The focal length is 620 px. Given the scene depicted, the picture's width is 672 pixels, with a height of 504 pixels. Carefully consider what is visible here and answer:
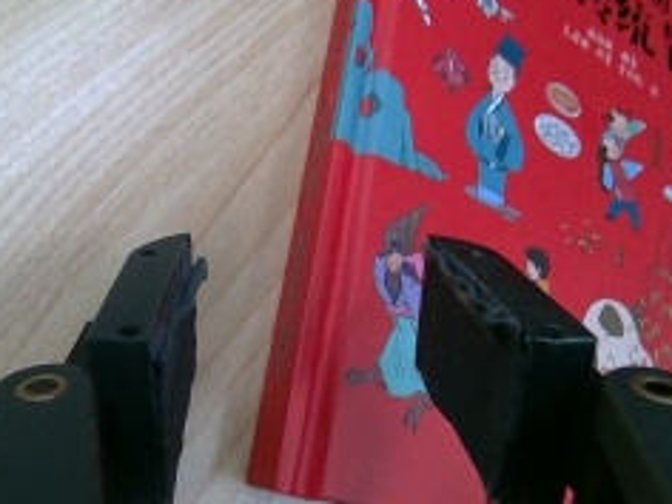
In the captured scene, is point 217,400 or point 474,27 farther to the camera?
point 474,27

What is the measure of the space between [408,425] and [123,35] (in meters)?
0.10

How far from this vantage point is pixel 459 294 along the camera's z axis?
87 mm

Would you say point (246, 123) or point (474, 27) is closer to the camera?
point (246, 123)

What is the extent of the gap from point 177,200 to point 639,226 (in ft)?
0.43

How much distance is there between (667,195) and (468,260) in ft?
0.42

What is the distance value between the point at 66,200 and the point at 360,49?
0.239ft

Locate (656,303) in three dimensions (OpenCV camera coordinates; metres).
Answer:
(0.086, 0.014, 0.182)

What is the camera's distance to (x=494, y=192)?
0.507 feet

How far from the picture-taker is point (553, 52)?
181 mm

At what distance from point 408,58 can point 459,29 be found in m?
0.02

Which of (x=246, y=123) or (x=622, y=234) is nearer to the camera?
(x=246, y=123)

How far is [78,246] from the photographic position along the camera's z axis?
10.6cm

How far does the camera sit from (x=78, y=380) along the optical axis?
0.07 metres

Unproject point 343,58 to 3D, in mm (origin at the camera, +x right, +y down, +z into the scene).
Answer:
(1, -43, 140)

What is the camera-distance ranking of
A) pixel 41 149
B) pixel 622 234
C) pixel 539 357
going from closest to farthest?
pixel 539 357 < pixel 41 149 < pixel 622 234

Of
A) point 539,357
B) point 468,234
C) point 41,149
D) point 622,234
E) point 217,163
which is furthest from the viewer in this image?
point 622,234

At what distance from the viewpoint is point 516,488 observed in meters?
0.08

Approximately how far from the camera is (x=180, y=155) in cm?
12.2

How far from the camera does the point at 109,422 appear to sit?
69 millimetres

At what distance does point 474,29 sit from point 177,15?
0.08m

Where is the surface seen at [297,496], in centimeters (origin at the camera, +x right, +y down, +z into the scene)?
(-0.7, 4.4, 11.0)

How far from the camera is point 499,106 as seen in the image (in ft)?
0.53
